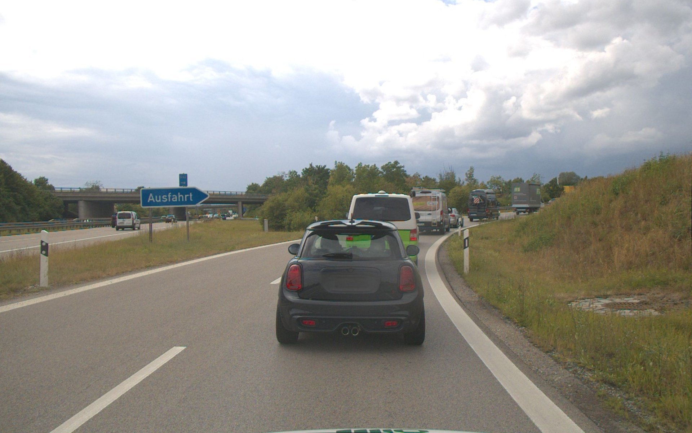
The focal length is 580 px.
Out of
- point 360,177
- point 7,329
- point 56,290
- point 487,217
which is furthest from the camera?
point 360,177

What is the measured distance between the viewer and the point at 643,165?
69.2ft

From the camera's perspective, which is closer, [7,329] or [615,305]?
[7,329]

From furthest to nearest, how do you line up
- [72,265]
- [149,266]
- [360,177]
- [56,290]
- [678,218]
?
[360,177] > [72,265] > [149,266] > [678,218] > [56,290]

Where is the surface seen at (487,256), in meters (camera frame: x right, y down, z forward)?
(4.57, 1.38, 19.64)

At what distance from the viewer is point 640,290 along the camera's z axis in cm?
1080

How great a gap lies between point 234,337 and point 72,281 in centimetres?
683

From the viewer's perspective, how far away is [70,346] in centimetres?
662

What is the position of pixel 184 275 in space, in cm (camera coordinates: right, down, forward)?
(-398, 142, 1387)

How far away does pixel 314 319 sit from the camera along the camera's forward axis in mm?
6360

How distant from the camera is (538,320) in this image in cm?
812

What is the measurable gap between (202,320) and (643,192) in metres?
15.2

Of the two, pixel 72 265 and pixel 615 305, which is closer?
pixel 615 305

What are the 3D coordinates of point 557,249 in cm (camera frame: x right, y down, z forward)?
(702, 119, 1988)

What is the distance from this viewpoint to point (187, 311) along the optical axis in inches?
353

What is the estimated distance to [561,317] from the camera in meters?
7.95

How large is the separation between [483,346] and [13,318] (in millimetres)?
6505

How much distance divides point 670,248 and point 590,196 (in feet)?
40.8

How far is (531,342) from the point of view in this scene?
7207mm

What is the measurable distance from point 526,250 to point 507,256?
0.87 m

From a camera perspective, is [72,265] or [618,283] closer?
[618,283]

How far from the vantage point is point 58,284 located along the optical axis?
38.9 ft

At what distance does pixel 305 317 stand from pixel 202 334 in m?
1.76
